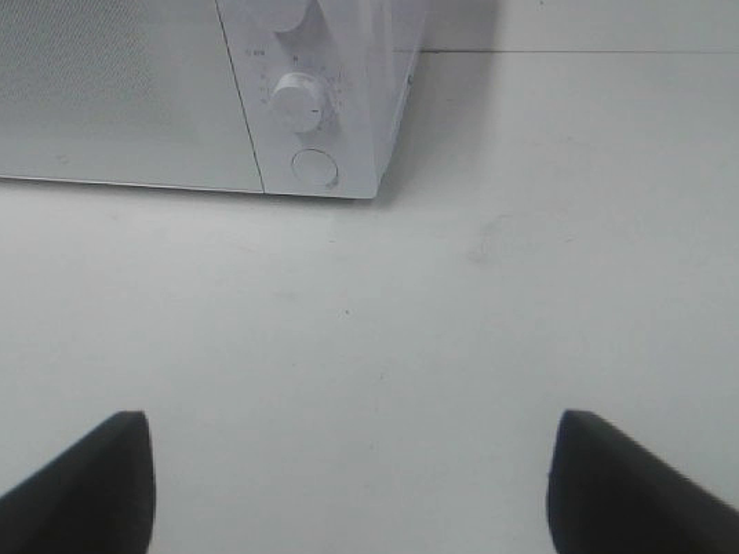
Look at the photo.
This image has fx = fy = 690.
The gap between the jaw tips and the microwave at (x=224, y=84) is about 40 cm.
